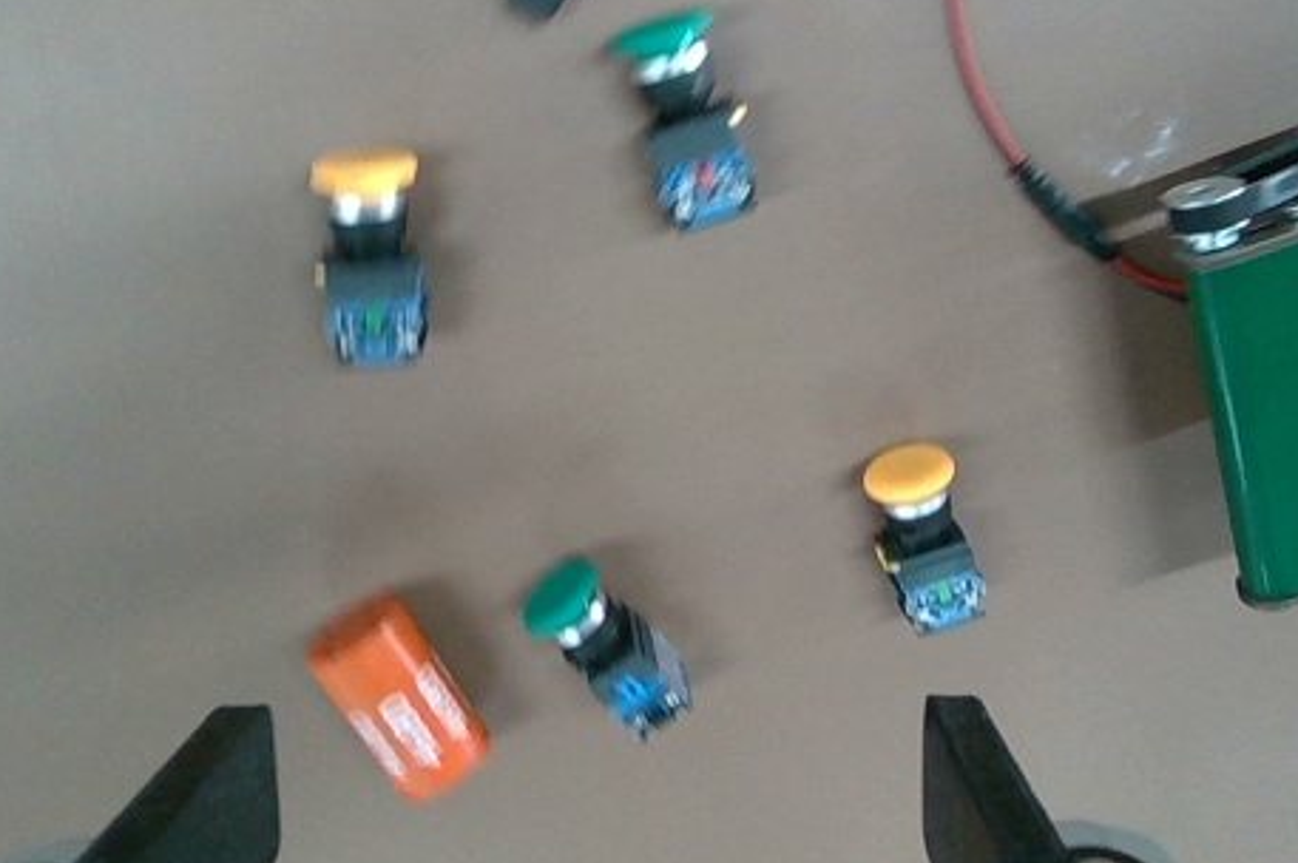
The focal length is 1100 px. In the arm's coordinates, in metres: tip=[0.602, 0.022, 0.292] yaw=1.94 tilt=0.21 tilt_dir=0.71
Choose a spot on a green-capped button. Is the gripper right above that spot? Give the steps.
Green-capped button: at (563, 594)
Going straight down, the gripper lands at: (596, 254)
Offset right in the image ≈ -0.019 m
Offset up in the image ≈ -0.141 m
Image right, in the arm's axes = (cos(yaw), sin(yaw)) = (cos(1.94), sin(1.94)) = (-0.361, 0.933)
Image up, in the arm's axes = (-sin(yaw), cos(yaw)) = (-0.933, -0.361)
Move = offset right * image right + offset up * image up = -0.019 * (-0.361, 0.933) + (-0.141) * (-0.933, -0.361) = (0.138, 0.033) m
Goal = tip + move = (0.602, 0.022) + (0.138, 0.033) = (0.740, 0.055) m
Distance to move = sqrt(0.138^2 + 0.033^2) = 0.142 m
Lined up (within 0.02 m)? 0.142 >= 0.02, so no
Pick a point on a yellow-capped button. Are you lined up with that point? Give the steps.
Yellow-capped button: at (904, 475)
Going straight down, the gripper lands at: (596, 254)
Offset right in the image ≈ 0.127 m
Offset up in the image ≈ -0.096 m
Image right, in the arm's axes = (cos(yaw), sin(yaw)) = (cos(1.94), sin(1.94)) = (-0.361, 0.933)
Image up, in the arm's axes = (-sin(yaw), cos(yaw)) = (-0.933, -0.361)
Move = offset right * image right + offset up * image up = 0.127 * (-0.361, 0.933) + (-0.096) * (-0.933, -0.361) = (0.044, 0.153) m
Goal = tip + move = (0.602, 0.022) + (0.044, 0.153) = (0.646, 0.175) m
Distance to move = sqrt(0.044^2 + 0.153^2) = 0.159 m
Lined up (within 0.02 m)? 0.159 >= 0.02, so no
